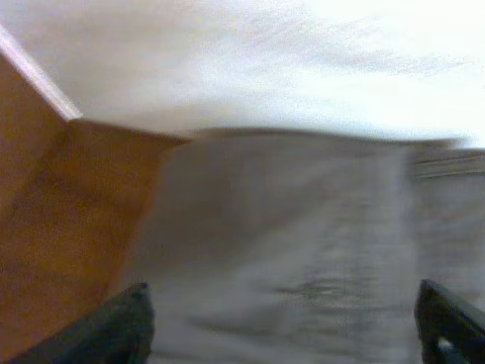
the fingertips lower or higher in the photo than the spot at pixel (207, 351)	higher
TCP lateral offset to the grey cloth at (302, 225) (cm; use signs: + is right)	+1.2
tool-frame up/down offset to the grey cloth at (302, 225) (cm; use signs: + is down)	+7.3
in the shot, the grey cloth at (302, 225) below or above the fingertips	above
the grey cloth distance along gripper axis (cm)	14.8
